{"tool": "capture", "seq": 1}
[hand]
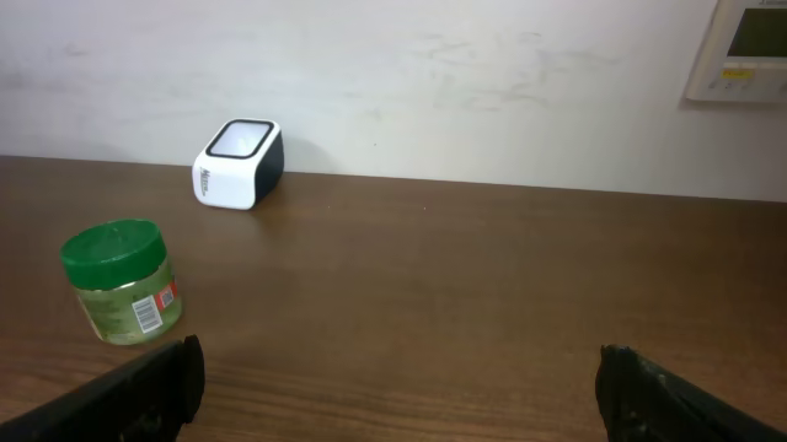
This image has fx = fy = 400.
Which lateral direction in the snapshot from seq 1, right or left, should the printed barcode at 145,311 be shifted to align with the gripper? right
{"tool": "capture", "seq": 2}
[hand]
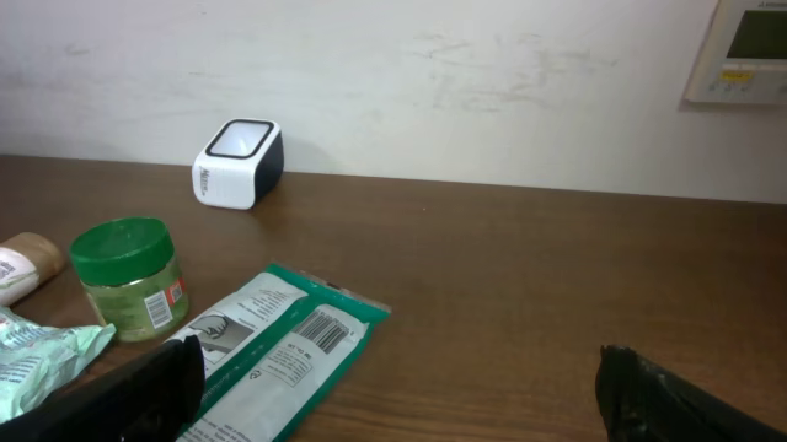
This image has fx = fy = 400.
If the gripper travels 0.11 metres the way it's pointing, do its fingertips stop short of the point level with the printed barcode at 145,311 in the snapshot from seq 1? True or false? true
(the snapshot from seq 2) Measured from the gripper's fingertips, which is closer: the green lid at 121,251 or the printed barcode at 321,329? printed barcode
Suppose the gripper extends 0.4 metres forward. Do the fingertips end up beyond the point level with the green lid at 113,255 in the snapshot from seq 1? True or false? true
